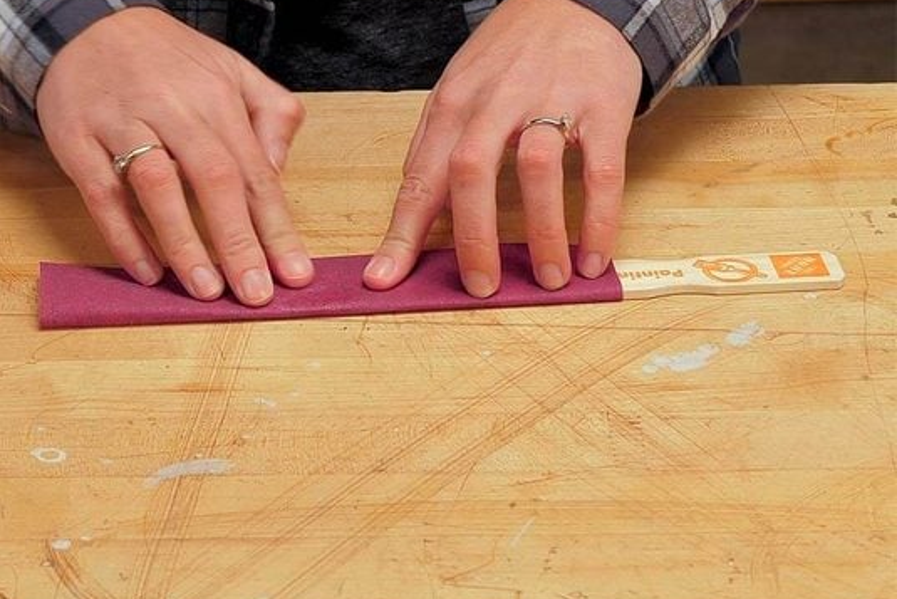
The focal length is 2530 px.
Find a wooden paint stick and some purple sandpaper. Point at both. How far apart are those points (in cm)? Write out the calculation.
Wooden paint stick: pixel (730, 274), depth ~ 100.6 cm
Purple sandpaper: pixel (300, 304), depth ~ 99.3 cm
Difference across the image ~ 17.1 cm
Depth difference = 100.6 - 99.3 = 1.3 cm
Total distance = sqrt(difference across the image**2 + depth difference**2) = sqrt(17.1**2 + 1.3**2) = 17.1 cm
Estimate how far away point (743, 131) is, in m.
1.124
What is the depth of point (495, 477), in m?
0.898
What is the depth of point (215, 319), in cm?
98.9
